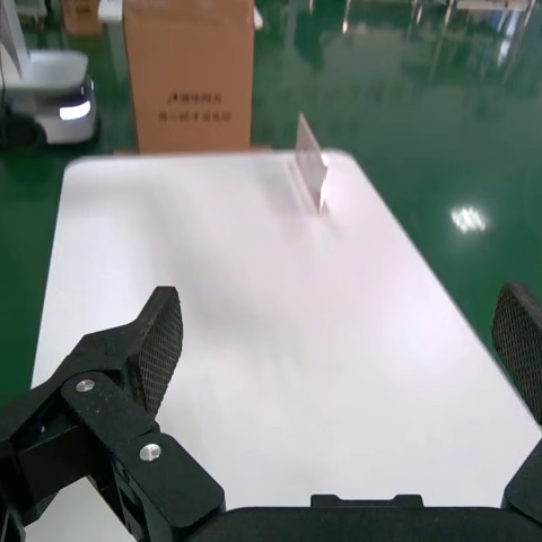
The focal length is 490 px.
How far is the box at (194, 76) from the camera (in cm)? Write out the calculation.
Physical size ≈ 36.0 cm
Endpoints: (130, 76), (252, 76)
Size in the image = 252 - 130 = 122 px
Distance = focal length × physical size / size in the image = 490 × 36.0 / 122 = 144.6 cm
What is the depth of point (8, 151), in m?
2.027
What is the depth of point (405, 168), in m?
2.139
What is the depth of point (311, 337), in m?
0.647
